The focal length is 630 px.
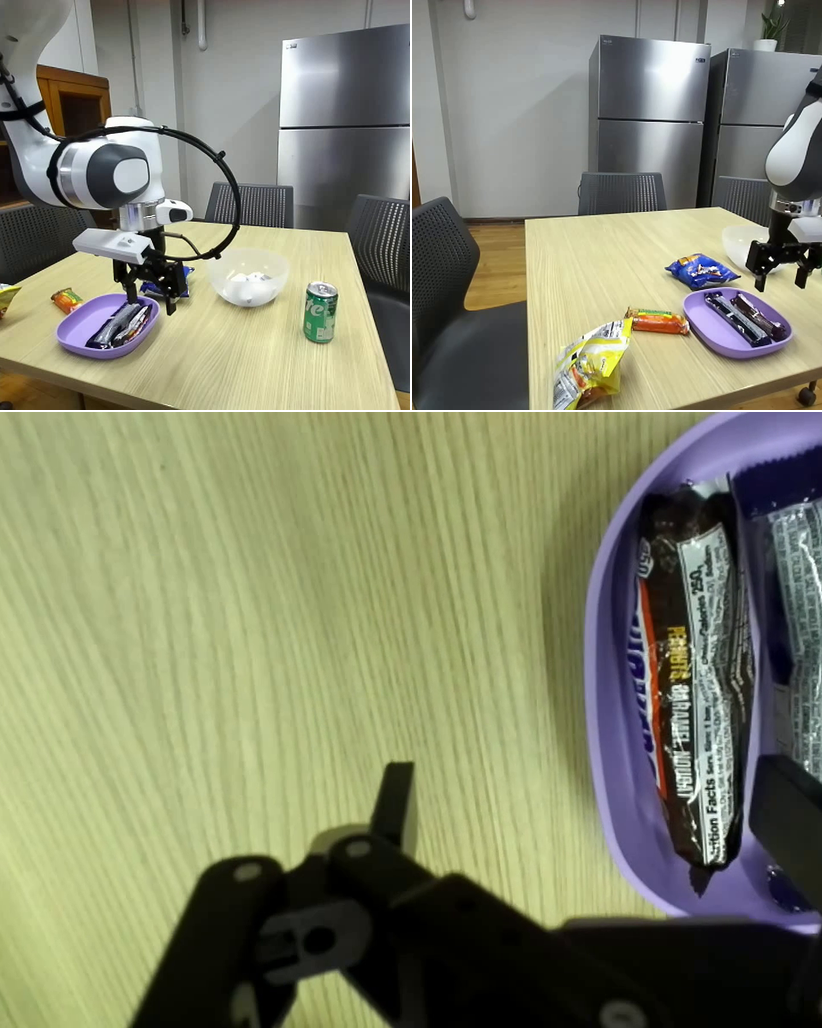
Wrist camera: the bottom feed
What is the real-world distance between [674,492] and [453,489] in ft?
0.22

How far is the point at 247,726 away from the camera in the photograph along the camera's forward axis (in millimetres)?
239

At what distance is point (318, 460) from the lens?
0.20 m

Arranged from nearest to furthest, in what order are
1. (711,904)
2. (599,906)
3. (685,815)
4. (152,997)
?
(152,997) < (685,815) < (711,904) < (599,906)

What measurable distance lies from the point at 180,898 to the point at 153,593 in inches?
5.00

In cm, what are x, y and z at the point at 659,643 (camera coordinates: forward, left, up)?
(18.8, -7.7, 2.4)

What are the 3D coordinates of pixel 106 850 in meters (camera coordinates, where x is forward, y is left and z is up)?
(0.264, 0.121, -0.053)

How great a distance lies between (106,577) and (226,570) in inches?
1.63

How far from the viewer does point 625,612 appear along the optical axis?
19.6 cm

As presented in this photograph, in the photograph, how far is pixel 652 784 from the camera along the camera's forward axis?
0.22m

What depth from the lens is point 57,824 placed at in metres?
0.26

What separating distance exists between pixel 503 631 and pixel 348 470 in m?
0.07

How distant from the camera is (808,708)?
192mm

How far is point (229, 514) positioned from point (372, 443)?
0.171 ft

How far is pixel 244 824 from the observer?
255 mm

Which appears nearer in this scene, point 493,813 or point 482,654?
point 482,654

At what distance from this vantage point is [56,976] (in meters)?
0.29

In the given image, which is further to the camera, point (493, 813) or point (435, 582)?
point (493, 813)

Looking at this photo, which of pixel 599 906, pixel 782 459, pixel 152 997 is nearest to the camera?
pixel 152 997

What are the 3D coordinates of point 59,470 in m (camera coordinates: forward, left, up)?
(0.211, 0.111, 0.080)

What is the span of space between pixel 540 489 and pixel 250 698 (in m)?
0.12

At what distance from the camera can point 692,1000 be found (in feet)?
0.26
